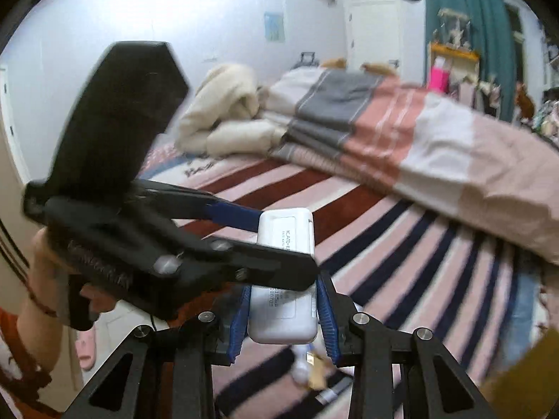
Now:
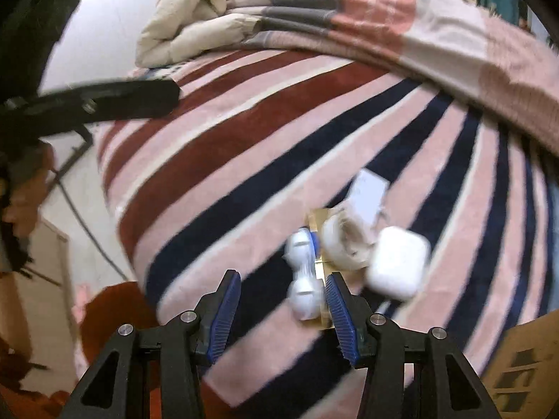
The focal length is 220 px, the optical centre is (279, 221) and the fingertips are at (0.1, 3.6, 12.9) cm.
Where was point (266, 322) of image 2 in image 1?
[275, 384]
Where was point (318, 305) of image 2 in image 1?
[310, 377]
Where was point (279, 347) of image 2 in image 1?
[283, 398]
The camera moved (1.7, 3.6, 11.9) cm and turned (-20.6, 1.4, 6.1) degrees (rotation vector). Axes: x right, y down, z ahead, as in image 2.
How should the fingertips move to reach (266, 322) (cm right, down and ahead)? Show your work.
Same point in image 1: (275, 384)
Lens distortion: too large to triangulate
Depth: about 13.8 cm
Right of the camera: about -0.9 cm
Down from the camera: about 6.9 cm
Offset = (right, down, depth) - fingertips = (-0.9, 6.9, 13.8) - (0.1, 3.6, 12.9) = (-1.0, 3.3, 0.9) cm
Would closing now pinch that exact spot? no
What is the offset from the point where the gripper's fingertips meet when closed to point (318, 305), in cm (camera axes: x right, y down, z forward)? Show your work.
Same point in image 1: (310, 377)
Lens distortion: too large to triangulate
Depth: about 12.4 cm
Right of the camera: about 2.4 cm
Down from the camera: about 5.1 cm
Offset = (right, down, depth) - fingertips = (2.4, 5.1, 12.4) - (0.1, 3.6, 12.9) = (2.3, 1.5, -0.5) cm
Would closing now pinch that exact spot? maybe
